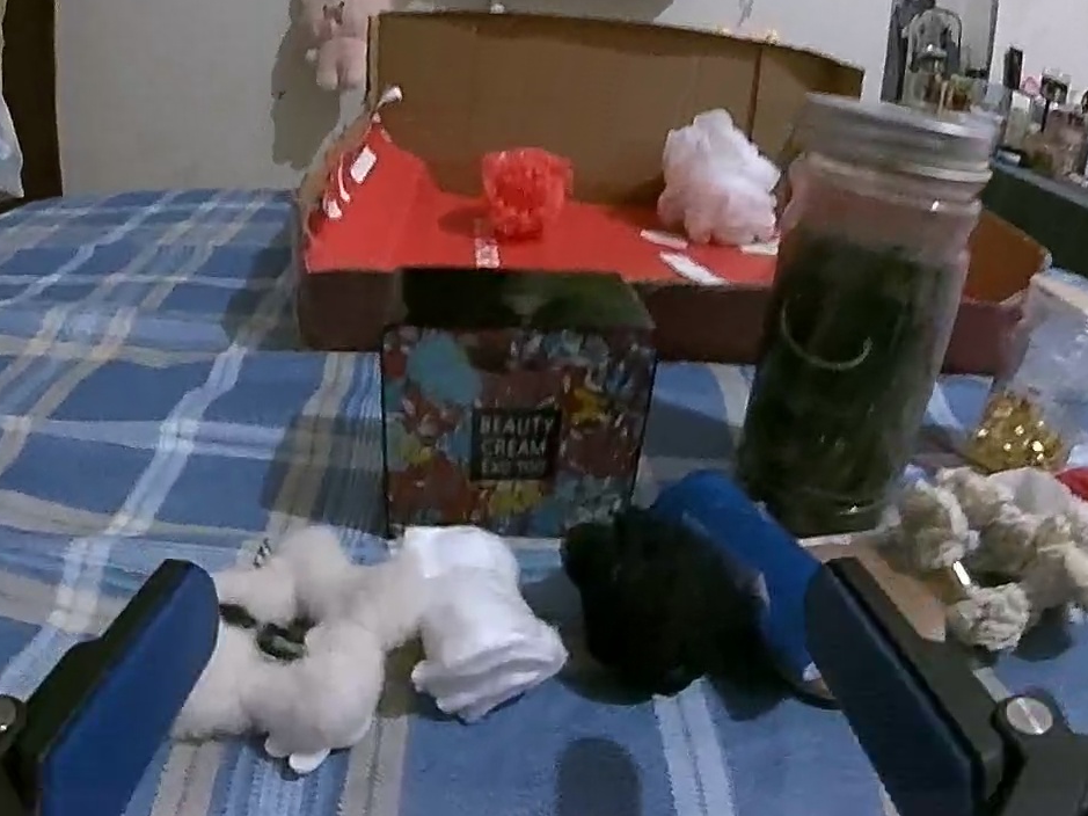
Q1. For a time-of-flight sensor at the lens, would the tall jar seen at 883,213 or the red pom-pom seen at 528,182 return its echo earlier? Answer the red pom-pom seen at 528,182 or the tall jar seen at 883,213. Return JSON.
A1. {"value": "the tall jar"}

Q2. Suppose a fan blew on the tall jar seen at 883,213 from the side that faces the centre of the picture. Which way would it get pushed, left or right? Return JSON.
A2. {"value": "right"}

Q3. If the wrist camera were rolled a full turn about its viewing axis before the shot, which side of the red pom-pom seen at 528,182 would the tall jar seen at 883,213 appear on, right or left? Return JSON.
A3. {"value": "right"}

